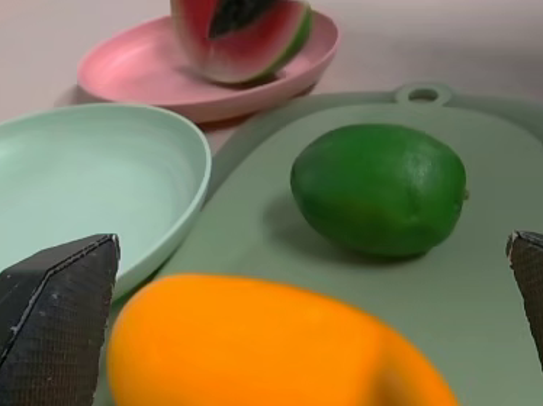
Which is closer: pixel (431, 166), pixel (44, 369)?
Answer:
Pixel (44, 369).
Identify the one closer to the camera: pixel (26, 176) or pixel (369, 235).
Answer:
Pixel (369, 235).
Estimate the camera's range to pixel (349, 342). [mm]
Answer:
135 mm.
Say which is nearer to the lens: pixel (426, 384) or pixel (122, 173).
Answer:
Pixel (426, 384).
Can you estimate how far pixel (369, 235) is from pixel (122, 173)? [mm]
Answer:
160 mm.
